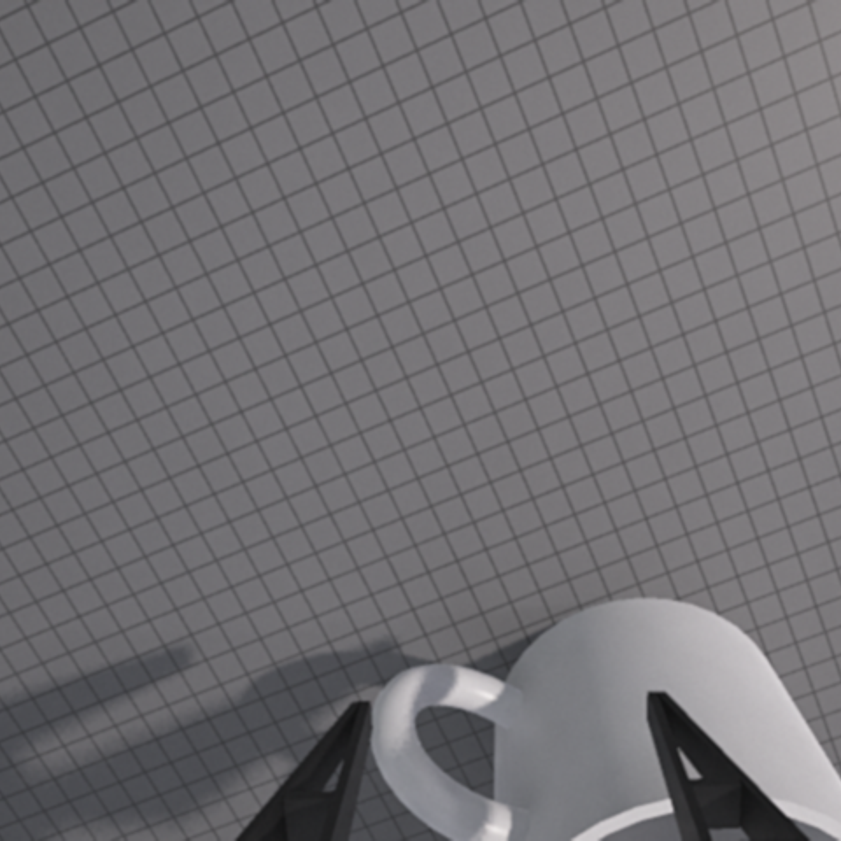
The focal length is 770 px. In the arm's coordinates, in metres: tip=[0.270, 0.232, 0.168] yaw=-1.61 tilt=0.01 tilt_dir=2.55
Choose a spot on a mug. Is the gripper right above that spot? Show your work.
Mug: pixel (601, 736)
Spot straight below the gripper: (504, 553)
Gap right in the picture: about 0.020 m
Gap up in the picture: about -0.019 m
Picture right, in the arm's axes = (cos(yaw), sin(yaw)) = (cos(-1.61), sin(-1.61)) = (-0.039, -0.999)
Picture up, in the arm's axes = (-sin(yaw), cos(yaw)) = (0.999, -0.039)
Move = gap right * picture right + gap up * picture up = 0.020 * (-0.039, -0.999) + (-0.019) * (0.999, -0.039) = (-0.020, -0.019) m
Target = tip + move = (0.270, 0.232) + (-0.020, -0.019) = (0.250, 0.213) m
Length of the move = sqrt((-0.020)^2 + (-0.019)^2) = 0.028 m
Lined up (within 0.02 m)? 0.028 >= 0.02, so no
